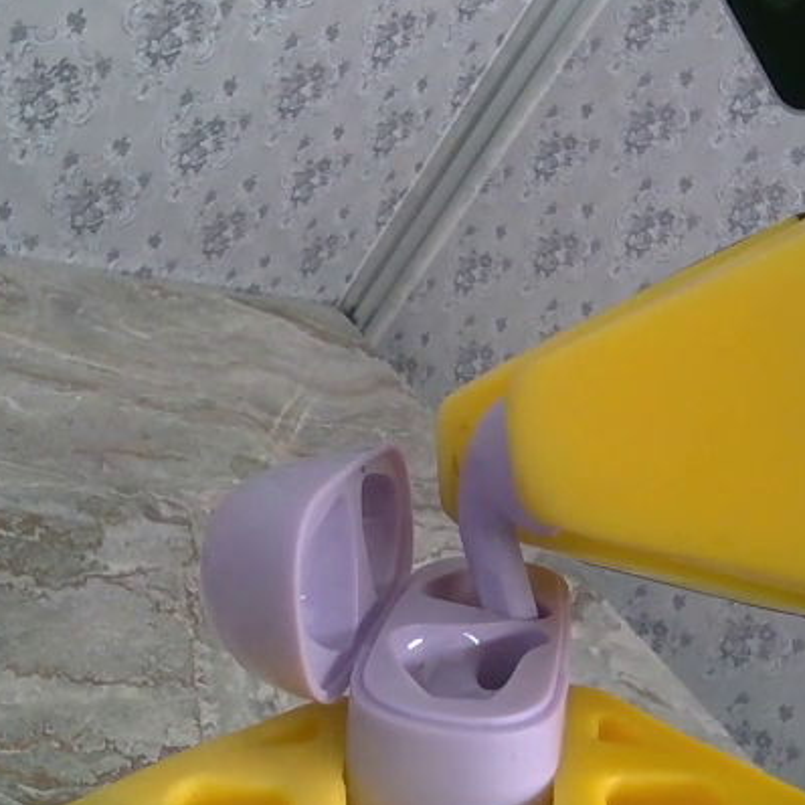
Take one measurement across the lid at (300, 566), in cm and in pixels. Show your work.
Actual size ≈ 2.6 cm
Endpoints: (245, 666), (364, 452)
Apparent size = sqrt((364 - 245)^2 + (666 - 452)^2) = 245 px
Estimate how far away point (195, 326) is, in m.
0.574
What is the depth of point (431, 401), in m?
0.805
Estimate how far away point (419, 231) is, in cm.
78.0
